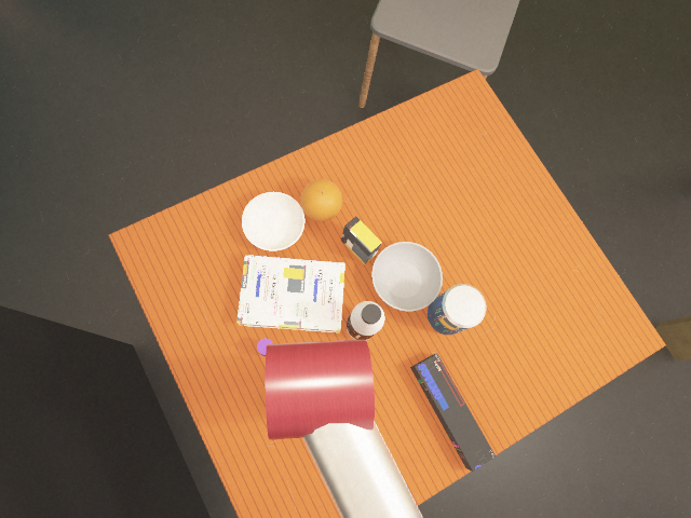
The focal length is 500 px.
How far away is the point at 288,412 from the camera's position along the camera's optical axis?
450 mm

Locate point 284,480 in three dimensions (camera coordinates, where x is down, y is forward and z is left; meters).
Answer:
(0.367, 0.819, 0.101)

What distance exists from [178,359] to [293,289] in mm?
230

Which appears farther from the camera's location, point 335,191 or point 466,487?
point 466,487

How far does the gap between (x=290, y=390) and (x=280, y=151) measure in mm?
1623

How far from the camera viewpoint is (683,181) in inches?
82.25

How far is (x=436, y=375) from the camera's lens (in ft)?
2.794

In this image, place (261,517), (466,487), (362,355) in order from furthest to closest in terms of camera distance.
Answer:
1. (466,487)
2. (261,517)
3. (362,355)

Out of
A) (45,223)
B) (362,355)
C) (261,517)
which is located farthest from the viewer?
(45,223)

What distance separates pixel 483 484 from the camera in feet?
5.583

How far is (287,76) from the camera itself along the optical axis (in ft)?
6.754

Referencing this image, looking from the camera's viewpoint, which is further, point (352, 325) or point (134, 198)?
point (134, 198)

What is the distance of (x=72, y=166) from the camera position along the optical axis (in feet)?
6.150

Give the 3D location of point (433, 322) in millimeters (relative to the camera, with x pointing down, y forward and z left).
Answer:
(112, 880, -156)

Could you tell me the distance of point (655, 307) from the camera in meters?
1.929

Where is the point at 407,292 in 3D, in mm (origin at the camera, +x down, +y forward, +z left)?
(63, 918, -115)

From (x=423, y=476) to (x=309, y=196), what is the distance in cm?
52.0

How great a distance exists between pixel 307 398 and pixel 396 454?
463 millimetres

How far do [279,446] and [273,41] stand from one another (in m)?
1.778

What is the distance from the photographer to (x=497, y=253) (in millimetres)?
958

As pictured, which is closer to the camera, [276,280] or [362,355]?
[362,355]

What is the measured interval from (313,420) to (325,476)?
0.202 feet

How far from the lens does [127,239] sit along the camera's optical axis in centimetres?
90.3
